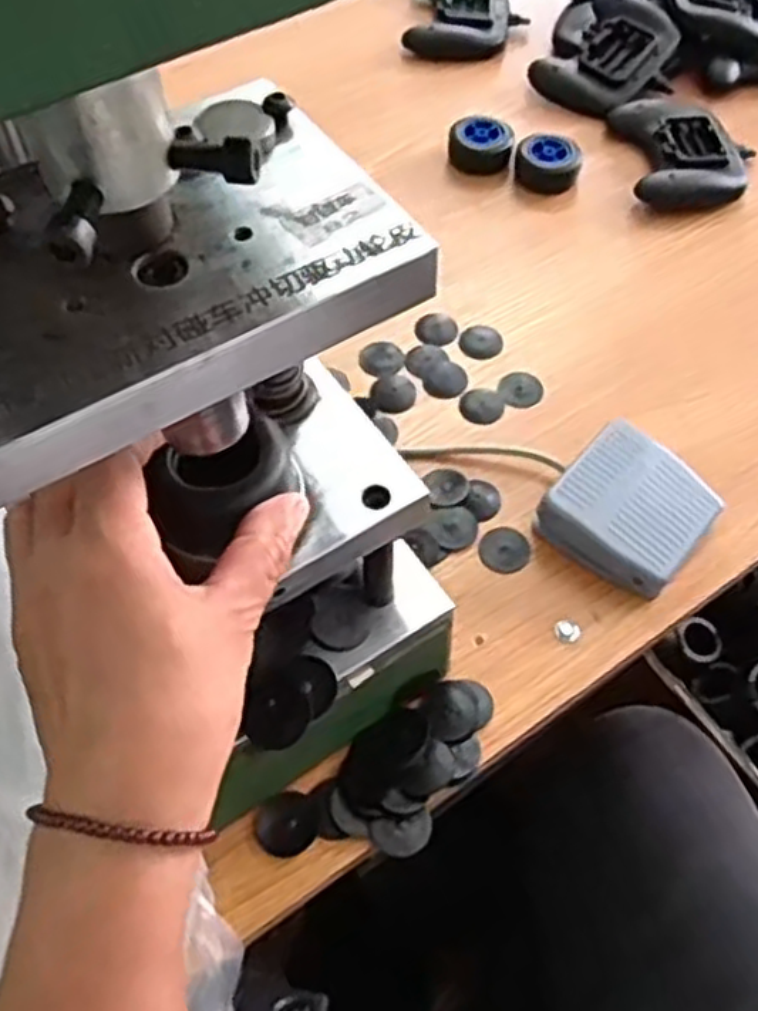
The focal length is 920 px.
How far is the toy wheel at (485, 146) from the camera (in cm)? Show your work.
Opposite edges: (447, 145), (514, 145)
Real size ≈ 5.5 cm
Size in pixels = 514 - 447 = 67 px
Depth = focal length · real size / size in pixels = 920 · 5.5 / 67 = 75.5 cm
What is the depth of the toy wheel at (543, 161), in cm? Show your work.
Opposite edges: (512, 164), (582, 164)
Real size ≈ 5.6 cm
Size in pixels = 582 - 512 = 70 px
Depth = focal length · real size / size in pixels = 920 · 5.6 / 70 = 73.6 cm
